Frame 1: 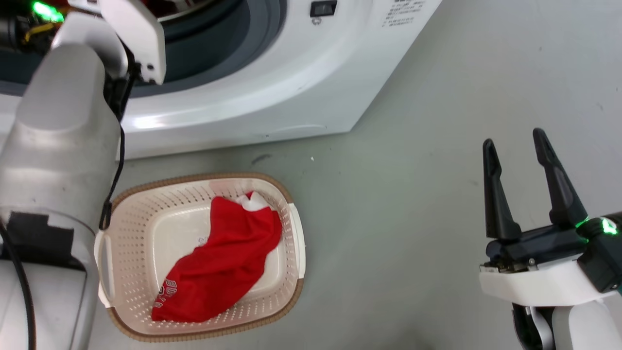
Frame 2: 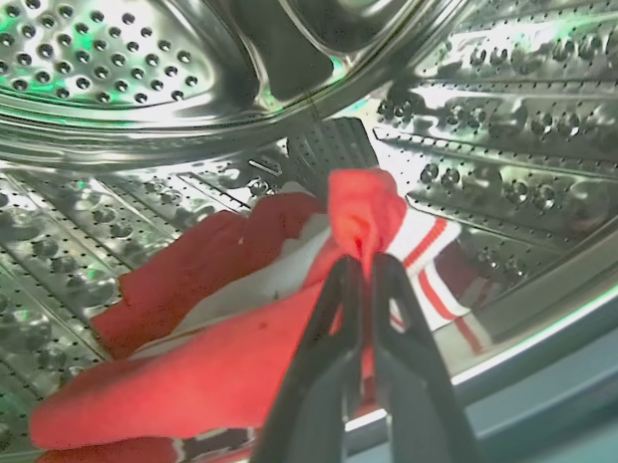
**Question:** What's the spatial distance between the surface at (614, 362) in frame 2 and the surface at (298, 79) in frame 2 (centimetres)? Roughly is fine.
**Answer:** About 31cm, straight-line.

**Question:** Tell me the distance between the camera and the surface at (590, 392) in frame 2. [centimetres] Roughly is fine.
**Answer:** Roughly 14cm from the viewpoint.

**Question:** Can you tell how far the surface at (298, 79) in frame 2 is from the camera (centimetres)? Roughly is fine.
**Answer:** Around 38cm.

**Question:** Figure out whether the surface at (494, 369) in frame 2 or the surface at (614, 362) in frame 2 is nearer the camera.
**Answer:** The surface at (614, 362) in frame 2 is the nearer one.

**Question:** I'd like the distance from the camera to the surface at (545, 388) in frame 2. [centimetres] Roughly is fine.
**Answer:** 15cm, roughly.

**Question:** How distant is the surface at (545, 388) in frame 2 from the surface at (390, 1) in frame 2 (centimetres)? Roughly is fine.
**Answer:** approx 29cm

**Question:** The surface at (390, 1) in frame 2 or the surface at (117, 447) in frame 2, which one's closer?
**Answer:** The surface at (117, 447) in frame 2.

